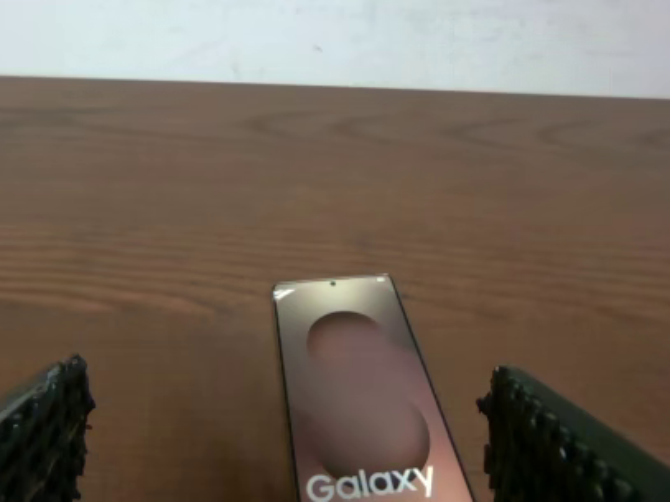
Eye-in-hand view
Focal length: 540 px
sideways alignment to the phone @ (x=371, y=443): 0.033 m right
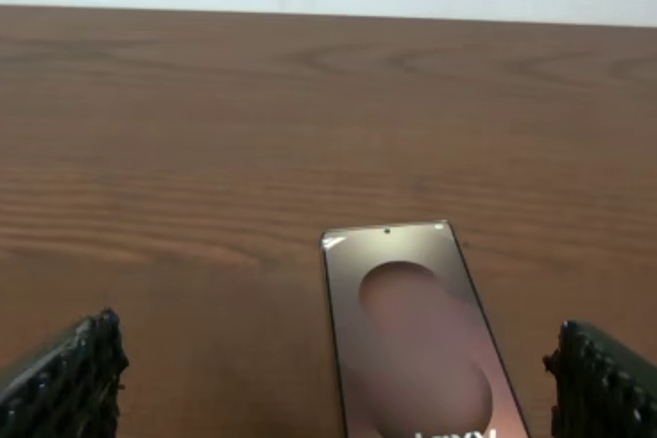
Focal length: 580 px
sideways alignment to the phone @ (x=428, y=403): 0.033 m right
